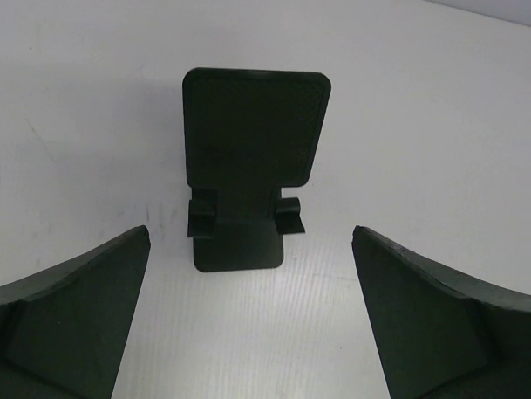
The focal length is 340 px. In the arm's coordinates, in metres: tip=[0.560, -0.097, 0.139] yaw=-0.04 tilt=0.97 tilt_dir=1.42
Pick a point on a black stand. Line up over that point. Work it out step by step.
Black stand: pixel (253, 121)
Going straight down, the gripper lands at: (228, 228)
Gap right in the image ≈ 0.002 m
Gap up in the image ≈ 0.052 m
Image right, in the arm's axes = (cos(yaw), sin(yaw)) = (cos(-0.04), sin(-0.04)) = (0.999, -0.040)
Image up, in the arm's axes = (-sin(yaw), cos(yaw)) = (0.040, 0.999)
Move = gap right × image right + gap up × image up = 0.002 × (0.999, -0.040) + 0.052 × (0.040, 0.999) = (0.004, 0.052) m
New position = tip + move = (0.560, -0.097) + (0.004, 0.052) = (0.564, -0.045) m
Distance to move = √(0.004² + 0.052²) = 0.052 m
Lined up to begin with (within 0.02 m)? 0.052 ≥ 0.02, so no
